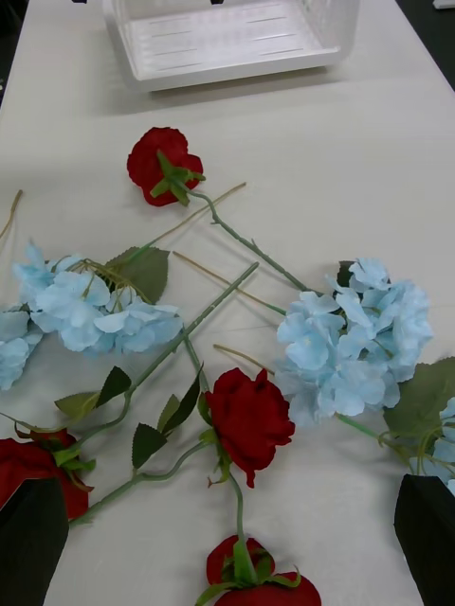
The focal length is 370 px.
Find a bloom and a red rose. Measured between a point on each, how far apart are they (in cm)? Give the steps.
Bloom: pixel (16, 337), depth ≈ 37.0 cm
Red rose: pixel (248, 421), depth ≈ 29.3 cm
Difference in the image plane ≈ 23.4 cm
Depth difference = 37.0 − 29.3 = 7.7 cm
Straight-line distance = √(difference in the image plane² + depth difference²) = √(23.4² + 7.7²) = 24.6 cm
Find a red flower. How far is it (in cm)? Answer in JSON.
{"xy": [144, 167], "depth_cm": 45.6}
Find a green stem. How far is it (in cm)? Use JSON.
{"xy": [87, 516], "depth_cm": 32.5}
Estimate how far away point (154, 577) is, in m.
0.30
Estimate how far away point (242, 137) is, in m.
0.55
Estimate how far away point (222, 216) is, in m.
0.48
